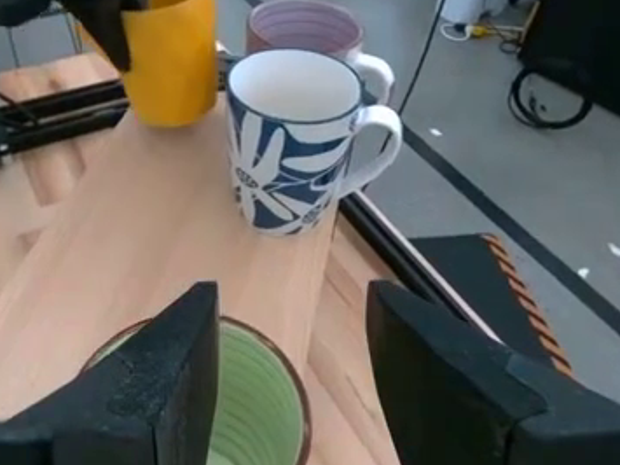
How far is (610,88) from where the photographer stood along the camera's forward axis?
2491 mm

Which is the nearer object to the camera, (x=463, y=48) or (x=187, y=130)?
(x=187, y=130)

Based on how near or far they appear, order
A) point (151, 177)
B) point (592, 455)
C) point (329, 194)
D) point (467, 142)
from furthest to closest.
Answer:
point (467, 142) → point (151, 177) → point (329, 194) → point (592, 455)

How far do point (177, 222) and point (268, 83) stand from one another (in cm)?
12.3

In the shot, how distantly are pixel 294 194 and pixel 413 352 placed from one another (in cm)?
28.7

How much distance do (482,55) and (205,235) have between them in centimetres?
266.9

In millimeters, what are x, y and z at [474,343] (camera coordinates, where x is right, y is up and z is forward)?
(22, -15, 82)

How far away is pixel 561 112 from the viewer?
249.5 cm

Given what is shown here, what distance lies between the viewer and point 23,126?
2.134 ft

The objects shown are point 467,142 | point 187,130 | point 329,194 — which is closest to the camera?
point 329,194

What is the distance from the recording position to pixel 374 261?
60.4 centimetres

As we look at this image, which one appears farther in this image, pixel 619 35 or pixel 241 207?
pixel 619 35

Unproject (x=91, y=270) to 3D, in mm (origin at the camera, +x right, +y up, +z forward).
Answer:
(-145, -25, 365)

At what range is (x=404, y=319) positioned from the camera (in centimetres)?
9.1

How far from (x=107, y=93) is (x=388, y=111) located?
0.497m

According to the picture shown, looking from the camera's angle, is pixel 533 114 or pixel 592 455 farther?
pixel 533 114

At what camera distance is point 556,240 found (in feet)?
6.506

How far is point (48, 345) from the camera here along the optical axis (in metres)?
0.324

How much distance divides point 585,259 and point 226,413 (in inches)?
75.86

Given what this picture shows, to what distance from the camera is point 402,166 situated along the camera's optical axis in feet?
7.006

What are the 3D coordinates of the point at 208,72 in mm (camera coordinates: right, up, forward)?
(-80, 125, 434)

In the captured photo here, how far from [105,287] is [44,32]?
242.3 cm

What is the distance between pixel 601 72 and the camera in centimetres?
248.1
